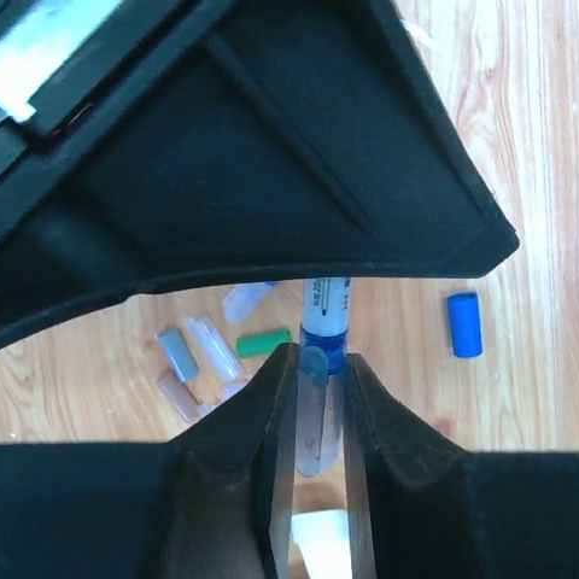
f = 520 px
you're the gripper. is the blue cap located at x=463, y=302 less than 0.3 m from your fingertips? True or false?
true
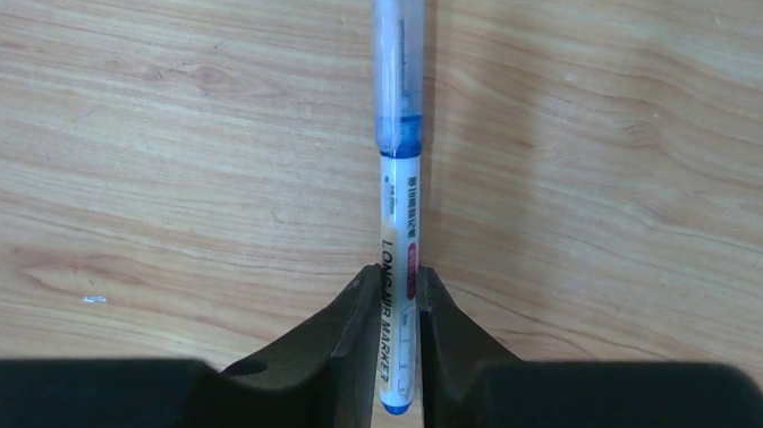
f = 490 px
you're the gripper. is the white pen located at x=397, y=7 less than 0.04 m from your fingertips? True or false?
false
